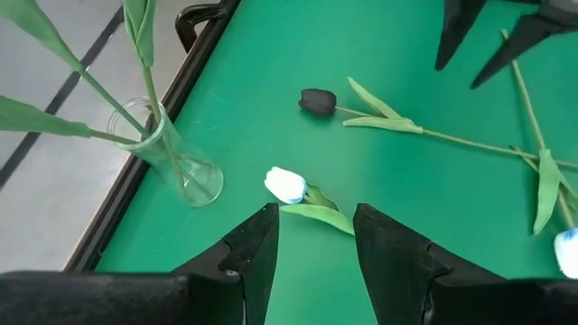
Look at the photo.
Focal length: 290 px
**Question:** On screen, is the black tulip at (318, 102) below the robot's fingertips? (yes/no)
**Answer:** No.

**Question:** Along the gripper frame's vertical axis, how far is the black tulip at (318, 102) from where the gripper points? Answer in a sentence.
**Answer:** Moving 0.4 cm up aligns it.

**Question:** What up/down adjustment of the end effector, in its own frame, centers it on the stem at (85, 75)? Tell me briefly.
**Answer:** Roughly 4.5 cm up.

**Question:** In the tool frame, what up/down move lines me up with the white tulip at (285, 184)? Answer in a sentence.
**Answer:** For the arm to point straight at the white tulip at (285, 184), its up/down shift in gripper coordinates is 7.6 cm down.

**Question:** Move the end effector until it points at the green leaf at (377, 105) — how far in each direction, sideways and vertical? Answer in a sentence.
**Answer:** Correction is 9.9 cm to the right and 0.1 cm up.

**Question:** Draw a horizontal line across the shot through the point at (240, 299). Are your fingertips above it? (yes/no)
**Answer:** Yes.

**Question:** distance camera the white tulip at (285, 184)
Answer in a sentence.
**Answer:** It's roughly 32.7 cm from the lens.

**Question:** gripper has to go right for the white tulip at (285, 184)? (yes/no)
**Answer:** no

